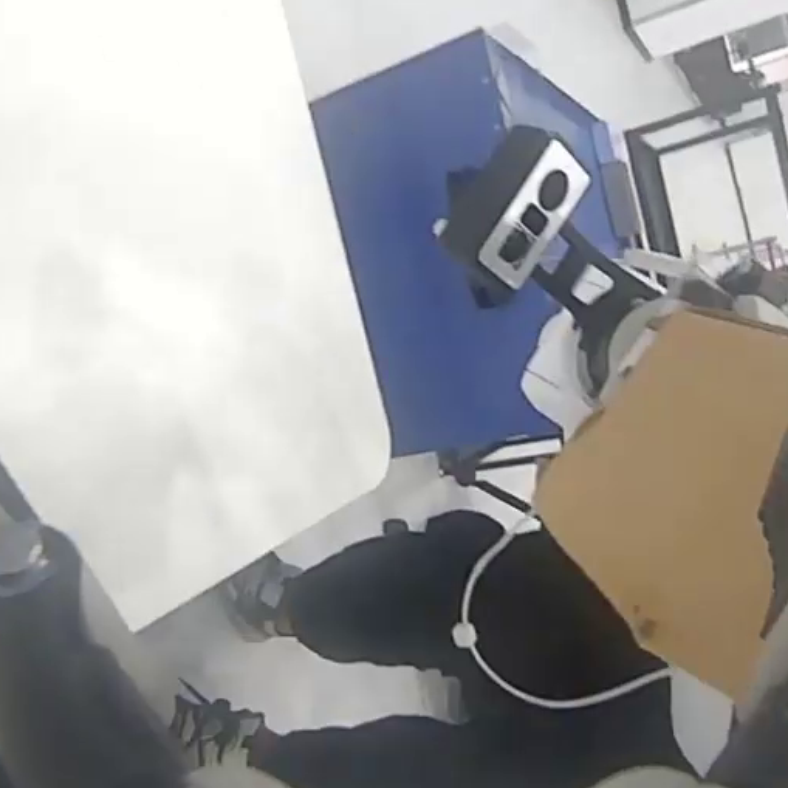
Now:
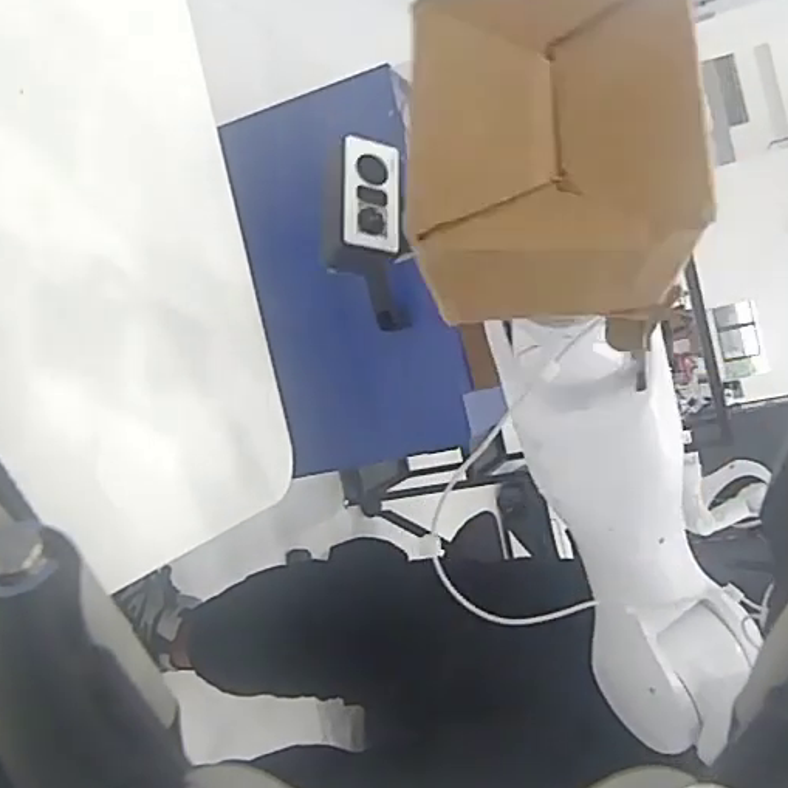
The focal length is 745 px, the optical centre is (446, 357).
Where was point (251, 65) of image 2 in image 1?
[340, 40]
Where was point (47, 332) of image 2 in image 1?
[146, 324]
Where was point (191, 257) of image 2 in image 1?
[285, 240]
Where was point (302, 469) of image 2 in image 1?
[400, 450]
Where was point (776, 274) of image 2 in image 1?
out of view
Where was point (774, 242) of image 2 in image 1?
out of view
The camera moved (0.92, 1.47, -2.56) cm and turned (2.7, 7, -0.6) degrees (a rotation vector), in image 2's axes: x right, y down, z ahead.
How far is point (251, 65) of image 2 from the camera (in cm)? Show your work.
Same point in image 1: (340, 40)
Lens distortion: small
Without the rotation = (340, 40) rotated by (-2.7, -7, 0.6) degrees = (251, 72)
Disparity in y = 72 - 65 = 7 px, too small to triangulate
Depth ≈ 221.6 cm
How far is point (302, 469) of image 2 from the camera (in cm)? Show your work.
Same point in image 1: (400, 450)
Lens distortion: small
Without the rotation = (400, 450) rotated by (-2.7, -7, 0.6) degrees = (306, 487)
Disparity in y = 487 - 469 = 18 px
Pixels from centre = 487 - 357 = 130 px
Depth = (focal length * move down - pixels from centre * move ahead) / disparity = (745 * 1.47 - 130 * (-2.56)) / 18 = (1095.15 - (-332.8)) / 18 = 1427.95 / 18 = 79.3 cm
